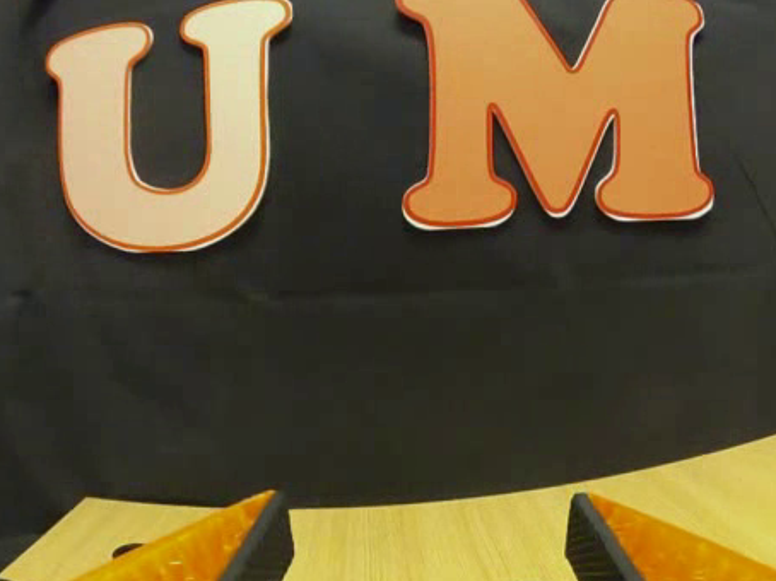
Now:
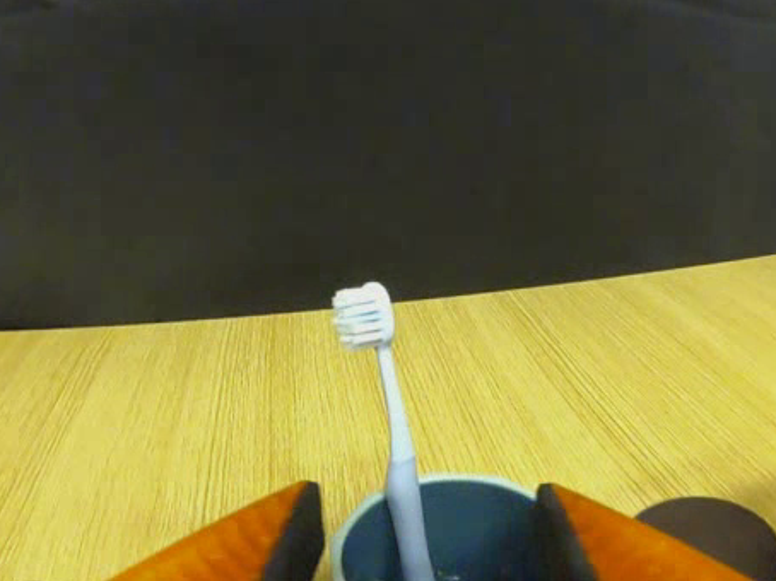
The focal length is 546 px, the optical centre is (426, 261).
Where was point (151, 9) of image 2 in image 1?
[327, 305]
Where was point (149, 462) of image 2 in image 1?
out of view
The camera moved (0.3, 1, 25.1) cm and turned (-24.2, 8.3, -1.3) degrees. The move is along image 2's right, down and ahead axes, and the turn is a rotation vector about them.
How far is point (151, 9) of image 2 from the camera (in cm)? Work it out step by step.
In image 1: (327, 305)
Lens distortion: too large to triangulate
Estimated depth ~ 34.1 cm
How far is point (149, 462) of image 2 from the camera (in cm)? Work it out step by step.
In image 1: out of view, so can't triangulate
Estimated depth ~ 31.4 cm
